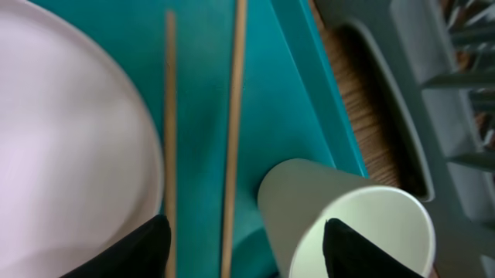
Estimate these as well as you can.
Input: From the wrist camera view, how far is the white plate located at x=81, y=174 from the fingertips, in centimetres?
Output: 12.2
